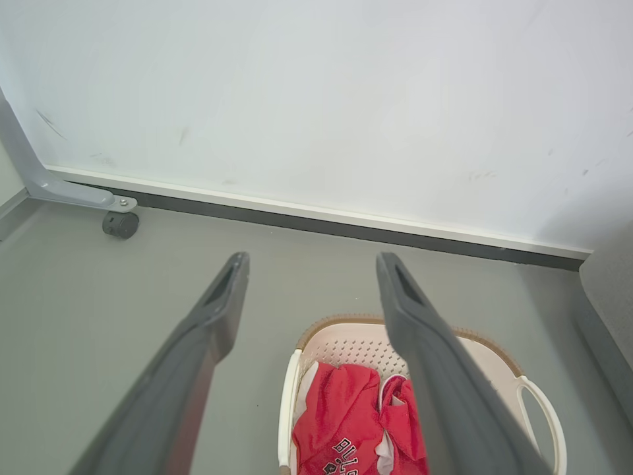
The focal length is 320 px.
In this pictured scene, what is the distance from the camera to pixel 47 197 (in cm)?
59.2

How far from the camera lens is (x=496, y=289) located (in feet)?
2.28

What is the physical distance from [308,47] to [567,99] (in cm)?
42.8

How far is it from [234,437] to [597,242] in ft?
2.78

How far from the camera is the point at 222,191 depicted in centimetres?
67.6

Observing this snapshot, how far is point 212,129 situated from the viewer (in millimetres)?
588

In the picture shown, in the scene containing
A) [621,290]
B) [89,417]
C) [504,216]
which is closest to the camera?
[89,417]

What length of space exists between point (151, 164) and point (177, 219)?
0.12 metres

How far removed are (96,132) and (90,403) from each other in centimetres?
48.1

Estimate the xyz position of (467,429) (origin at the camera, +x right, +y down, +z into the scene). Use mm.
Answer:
(31, 39, 63)

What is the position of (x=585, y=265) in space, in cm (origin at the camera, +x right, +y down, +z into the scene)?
(51.5, 5.3, 60.3)

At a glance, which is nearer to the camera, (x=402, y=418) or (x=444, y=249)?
(x=402, y=418)

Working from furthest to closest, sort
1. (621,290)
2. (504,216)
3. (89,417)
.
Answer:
(504,216), (621,290), (89,417)

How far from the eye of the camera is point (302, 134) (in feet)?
1.92

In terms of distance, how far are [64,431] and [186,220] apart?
16.81 inches

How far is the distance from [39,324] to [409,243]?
0.72m

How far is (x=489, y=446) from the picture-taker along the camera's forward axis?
0.06 m

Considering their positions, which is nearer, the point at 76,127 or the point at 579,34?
the point at 579,34

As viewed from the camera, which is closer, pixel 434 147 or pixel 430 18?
pixel 430 18

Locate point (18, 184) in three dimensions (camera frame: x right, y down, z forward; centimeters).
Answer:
(-55.5, -10.0, 56.6)

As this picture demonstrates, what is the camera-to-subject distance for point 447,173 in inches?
24.51

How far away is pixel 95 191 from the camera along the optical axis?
616 mm

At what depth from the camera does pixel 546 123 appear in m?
0.55
